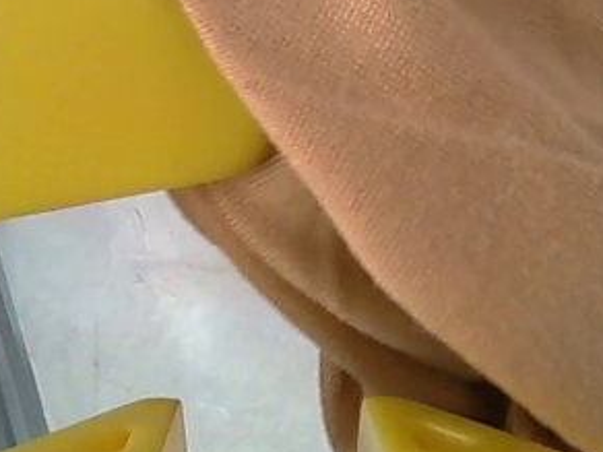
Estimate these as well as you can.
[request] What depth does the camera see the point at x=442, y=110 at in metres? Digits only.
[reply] 0.066
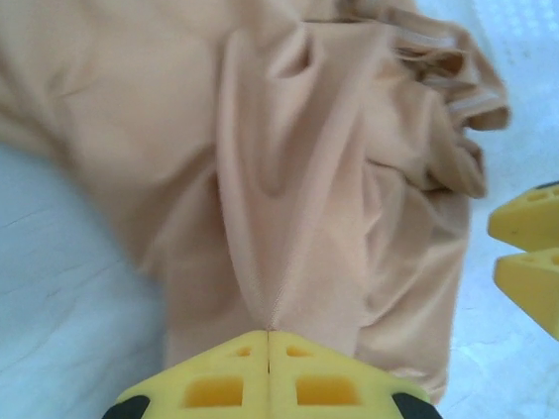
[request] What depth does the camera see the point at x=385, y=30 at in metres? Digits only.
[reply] 0.222
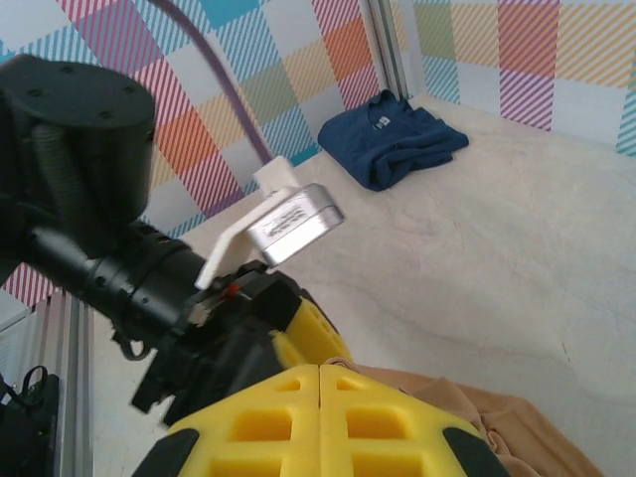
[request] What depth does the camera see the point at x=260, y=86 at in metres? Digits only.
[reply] 0.687
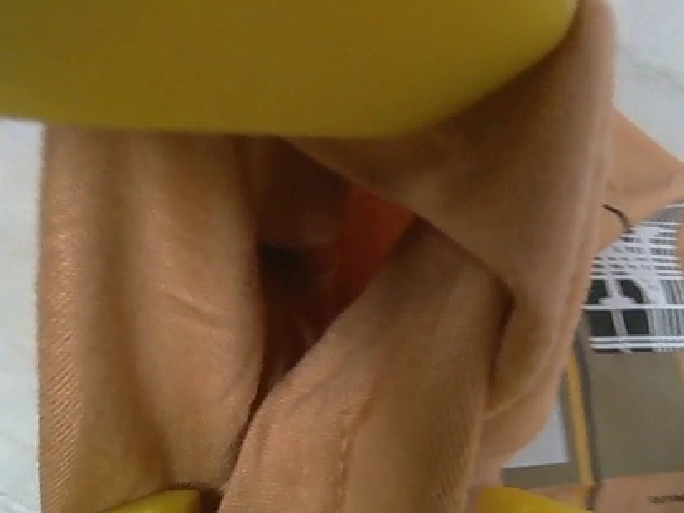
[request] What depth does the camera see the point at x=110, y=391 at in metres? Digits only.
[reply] 0.084
